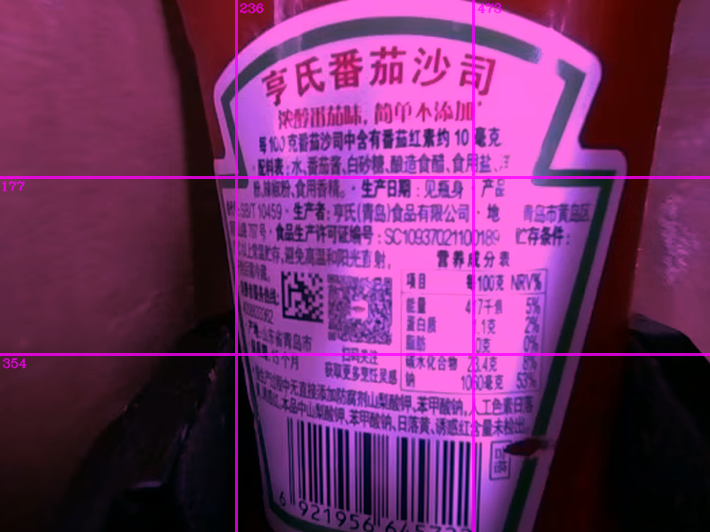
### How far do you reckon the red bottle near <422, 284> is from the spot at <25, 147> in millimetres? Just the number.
58

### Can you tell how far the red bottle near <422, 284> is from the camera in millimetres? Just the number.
61

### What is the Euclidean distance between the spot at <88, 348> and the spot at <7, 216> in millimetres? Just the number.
22

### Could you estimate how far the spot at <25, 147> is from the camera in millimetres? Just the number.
74

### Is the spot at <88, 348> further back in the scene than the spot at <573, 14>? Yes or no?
Yes

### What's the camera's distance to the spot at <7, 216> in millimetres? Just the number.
72

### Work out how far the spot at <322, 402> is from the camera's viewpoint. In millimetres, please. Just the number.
66

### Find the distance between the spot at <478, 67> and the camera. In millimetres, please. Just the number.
58

